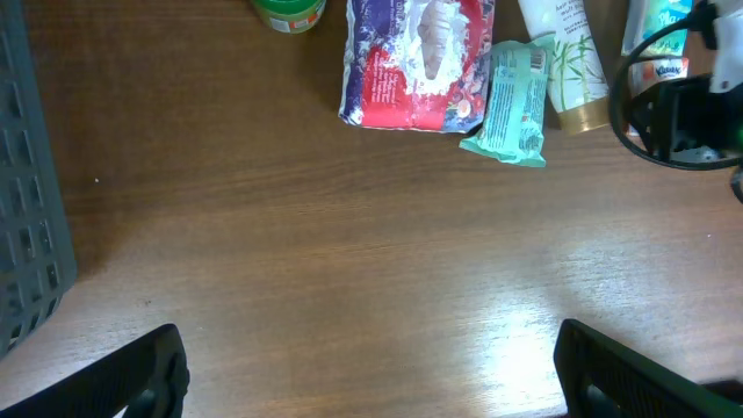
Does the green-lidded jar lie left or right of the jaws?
Left

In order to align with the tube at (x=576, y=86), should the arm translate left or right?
Right

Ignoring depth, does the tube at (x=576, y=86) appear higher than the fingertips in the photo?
Yes

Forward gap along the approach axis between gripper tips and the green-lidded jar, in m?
Approximately 0.262 meters

